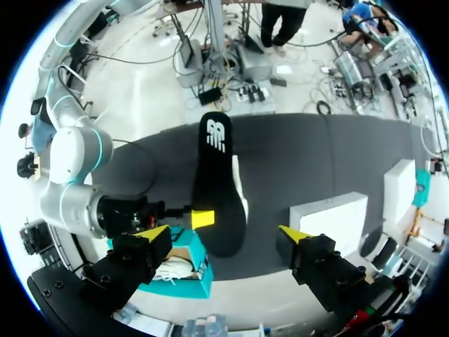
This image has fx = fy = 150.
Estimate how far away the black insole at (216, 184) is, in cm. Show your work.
Real size ~ 6.5 cm
Endpoints: (193, 188), (234, 182)
Apparent size = sqrt((234 - 193)**2 + (188 - 182)**2) = 41 px
Depth = focal length * real size / apparent size = 150 * 6.5 / 41 = 23.8 cm
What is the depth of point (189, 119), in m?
1.197
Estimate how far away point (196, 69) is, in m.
0.915
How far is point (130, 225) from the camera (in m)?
0.163
